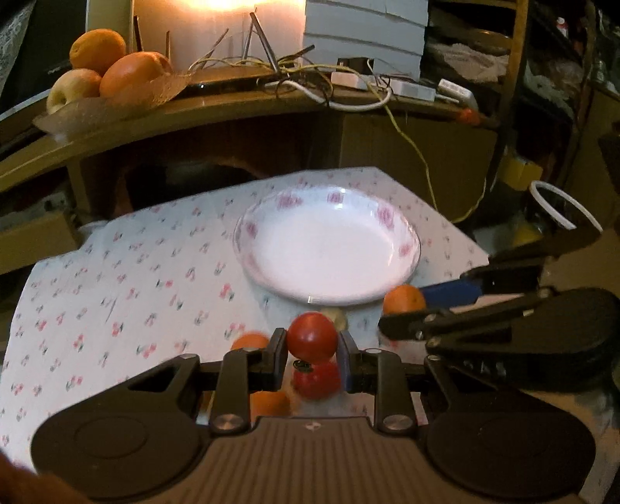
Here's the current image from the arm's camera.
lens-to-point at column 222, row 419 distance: 0.061 m.
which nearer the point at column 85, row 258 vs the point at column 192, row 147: The point at column 85, row 258.
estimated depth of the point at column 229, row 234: 0.322 m.
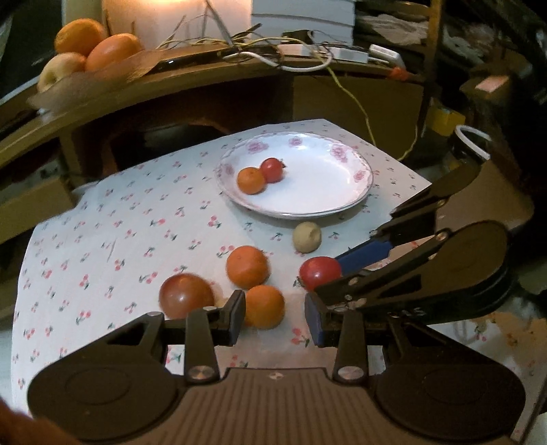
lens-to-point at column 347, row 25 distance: 0.644 m.
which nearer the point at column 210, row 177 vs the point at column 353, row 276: The point at column 353, row 276.
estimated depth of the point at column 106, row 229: 0.259 m.
